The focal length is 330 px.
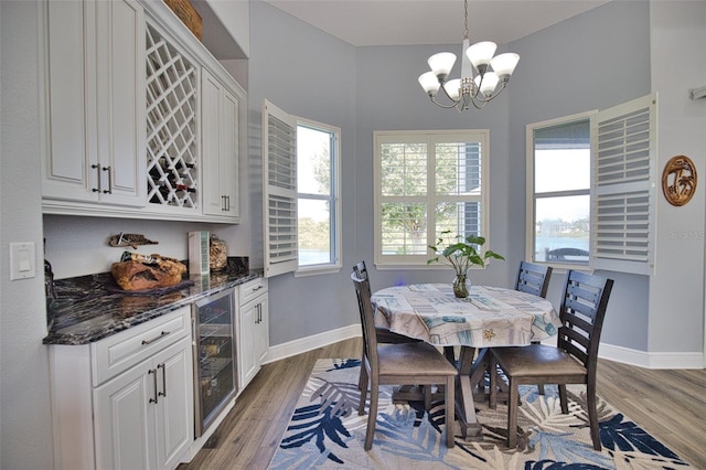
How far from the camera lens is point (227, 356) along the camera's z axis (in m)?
2.28

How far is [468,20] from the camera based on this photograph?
343 cm

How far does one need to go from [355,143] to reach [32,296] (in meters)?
3.25

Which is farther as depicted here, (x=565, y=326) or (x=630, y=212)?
(x=630, y=212)

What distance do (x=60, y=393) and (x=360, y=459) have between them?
1443 mm

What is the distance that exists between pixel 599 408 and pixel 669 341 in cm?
131

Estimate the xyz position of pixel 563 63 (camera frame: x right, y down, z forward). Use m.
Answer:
(2.22, -1.82, 3.46)

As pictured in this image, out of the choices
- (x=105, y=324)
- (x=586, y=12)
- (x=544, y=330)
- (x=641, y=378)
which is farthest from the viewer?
(x=586, y=12)

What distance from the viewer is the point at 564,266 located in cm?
350

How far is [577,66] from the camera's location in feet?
11.1

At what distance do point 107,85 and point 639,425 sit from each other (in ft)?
11.8

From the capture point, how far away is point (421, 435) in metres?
2.03

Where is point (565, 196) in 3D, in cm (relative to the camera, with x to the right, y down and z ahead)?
(228, -41, 352)

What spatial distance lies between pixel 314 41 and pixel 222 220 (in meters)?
2.23

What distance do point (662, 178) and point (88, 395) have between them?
13.8 feet

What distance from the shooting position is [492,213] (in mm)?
3879

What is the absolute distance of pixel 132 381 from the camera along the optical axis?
1346mm

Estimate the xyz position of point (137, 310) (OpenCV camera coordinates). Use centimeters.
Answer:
(-95, 33, 145)

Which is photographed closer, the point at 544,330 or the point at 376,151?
the point at 544,330

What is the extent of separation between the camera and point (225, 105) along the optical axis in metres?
2.73

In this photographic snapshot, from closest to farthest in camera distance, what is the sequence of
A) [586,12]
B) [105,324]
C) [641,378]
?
[105,324], [641,378], [586,12]

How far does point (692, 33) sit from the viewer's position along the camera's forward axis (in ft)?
9.53

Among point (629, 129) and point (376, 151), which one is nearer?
point (629, 129)
